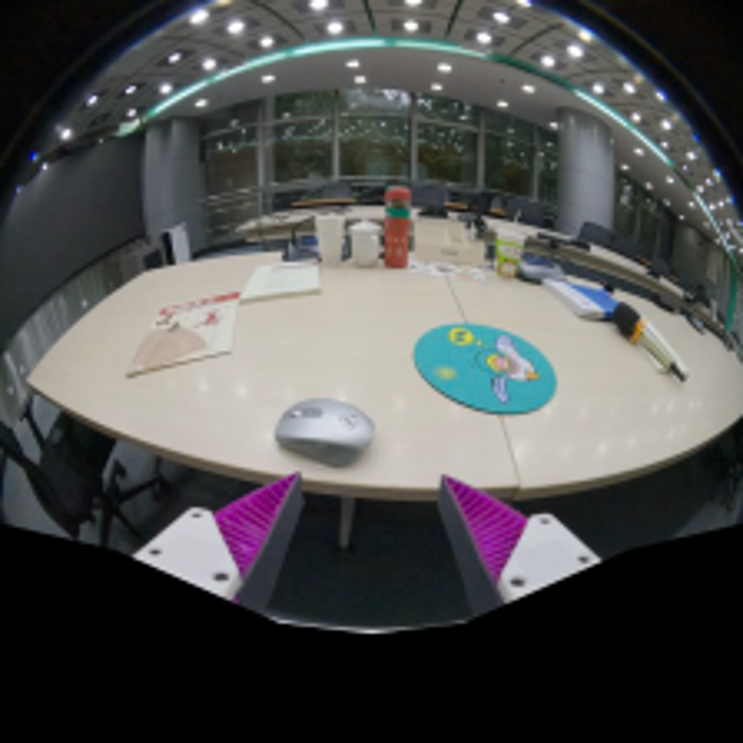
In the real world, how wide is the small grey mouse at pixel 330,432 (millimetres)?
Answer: Approx. 54mm.
